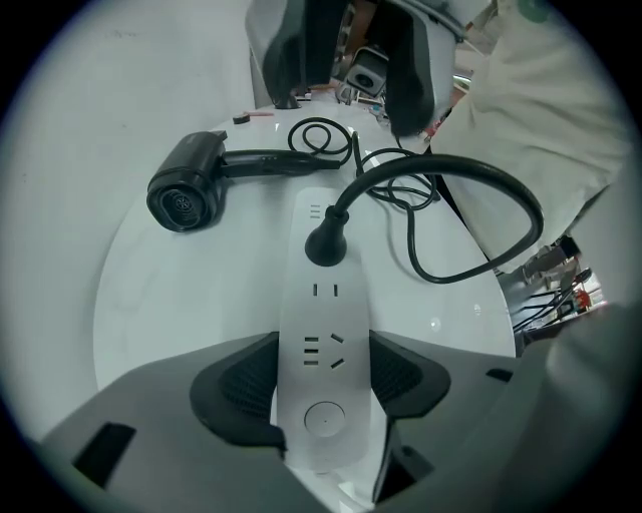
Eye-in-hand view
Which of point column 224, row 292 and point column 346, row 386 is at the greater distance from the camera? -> The more distant is point column 224, row 292.
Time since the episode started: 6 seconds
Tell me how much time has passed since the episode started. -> 6 seconds have passed since the episode started.
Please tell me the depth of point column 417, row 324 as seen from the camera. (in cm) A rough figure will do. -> 12 cm or so.
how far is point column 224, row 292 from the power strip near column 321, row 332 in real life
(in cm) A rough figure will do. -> Approximately 9 cm.
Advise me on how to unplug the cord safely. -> Grip the plug itself with dry hands and pull it straight out, rather than tugging on the cable.
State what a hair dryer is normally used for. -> Drying wet hair
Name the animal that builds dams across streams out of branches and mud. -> The beaver
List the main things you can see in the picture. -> A white power strip, a black hair dryer with its cord, a black plug and robot grippers are in view around a white table.
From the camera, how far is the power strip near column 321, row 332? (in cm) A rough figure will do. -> Close to 8 cm.
